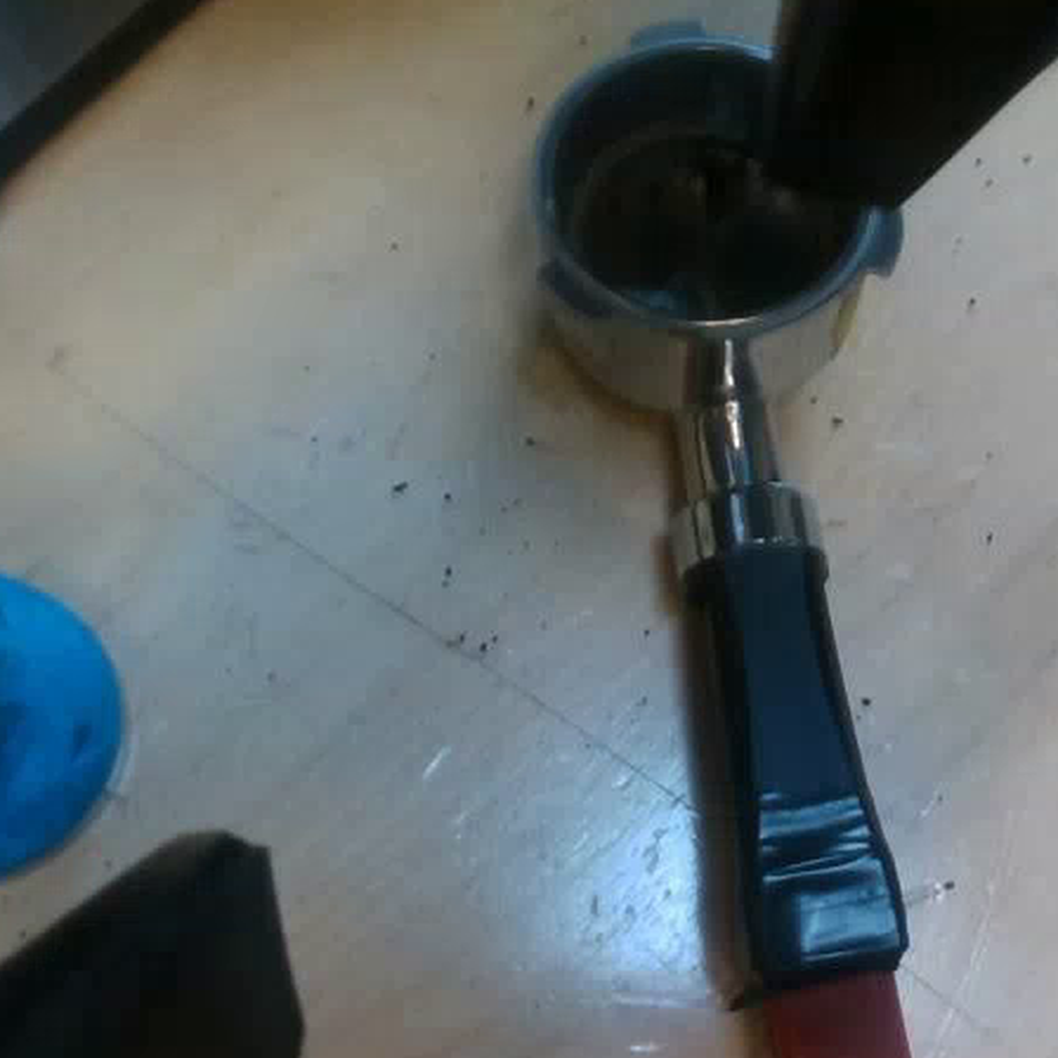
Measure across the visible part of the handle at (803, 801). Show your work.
True size ~ 7.1 cm
Edge pixels: (759, 546), (834, 972)
Apparent size = sqrt((834 - 759)**2 + (972 - 546)**2) = 433 px
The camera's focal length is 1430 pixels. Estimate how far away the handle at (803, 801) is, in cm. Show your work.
Depth = focal length * true size / apparent size = 1430 * 7.1 / 433 = 23.4 cm
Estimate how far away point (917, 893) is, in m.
0.253
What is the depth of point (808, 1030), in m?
0.232
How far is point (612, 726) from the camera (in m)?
0.252
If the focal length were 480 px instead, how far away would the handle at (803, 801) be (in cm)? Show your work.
Depth = focal length * true size / apparent size = 480 * 7.1 / 433 = 7.9 cm
